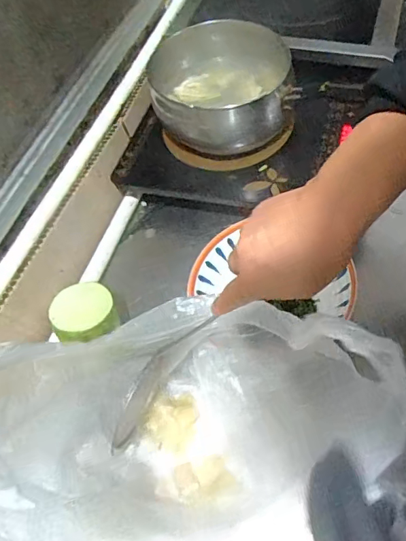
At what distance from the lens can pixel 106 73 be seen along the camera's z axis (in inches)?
28.50

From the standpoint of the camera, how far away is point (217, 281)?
0.57m

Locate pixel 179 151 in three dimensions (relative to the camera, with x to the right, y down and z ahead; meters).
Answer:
(-0.024, -0.172, 0.658)

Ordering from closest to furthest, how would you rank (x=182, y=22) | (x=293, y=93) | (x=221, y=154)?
(x=293, y=93) < (x=221, y=154) < (x=182, y=22)

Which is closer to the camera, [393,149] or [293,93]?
[393,149]

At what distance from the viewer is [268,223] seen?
32.5cm

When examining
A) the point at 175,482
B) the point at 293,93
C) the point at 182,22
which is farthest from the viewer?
the point at 182,22

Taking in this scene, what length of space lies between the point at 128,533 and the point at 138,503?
25 mm

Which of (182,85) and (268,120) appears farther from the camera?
(182,85)

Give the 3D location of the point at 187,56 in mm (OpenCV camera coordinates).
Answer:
(-15, -324, 687)

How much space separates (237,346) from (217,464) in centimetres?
14.1

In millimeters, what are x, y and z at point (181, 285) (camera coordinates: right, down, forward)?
(-18, 15, 640)

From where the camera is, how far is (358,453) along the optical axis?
0.23 metres

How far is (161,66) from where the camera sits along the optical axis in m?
0.69

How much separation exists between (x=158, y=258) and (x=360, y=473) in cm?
48.3

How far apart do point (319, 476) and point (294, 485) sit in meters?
0.17

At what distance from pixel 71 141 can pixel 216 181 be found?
0.20 meters

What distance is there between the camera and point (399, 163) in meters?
0.29

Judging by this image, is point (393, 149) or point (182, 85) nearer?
point (393, 149)

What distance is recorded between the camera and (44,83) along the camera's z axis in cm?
60.8

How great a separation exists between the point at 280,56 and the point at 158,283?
385 mm

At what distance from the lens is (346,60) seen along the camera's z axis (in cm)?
66.1

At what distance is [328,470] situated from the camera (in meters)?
0.23
